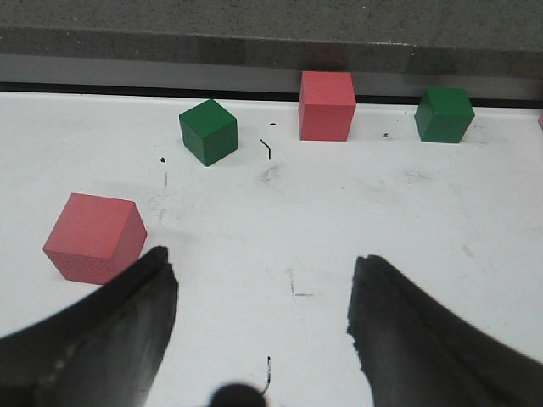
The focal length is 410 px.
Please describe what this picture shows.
The picture shows red and green blocks on a marked white surface, with a dark speckled ledge behind them and the dark fingers of a gripper in the foreground.
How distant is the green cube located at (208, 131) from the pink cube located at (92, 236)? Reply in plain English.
0.164 m or so.
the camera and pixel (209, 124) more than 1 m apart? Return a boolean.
false
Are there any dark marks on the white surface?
Yes, there are several dark marks on the white surface.
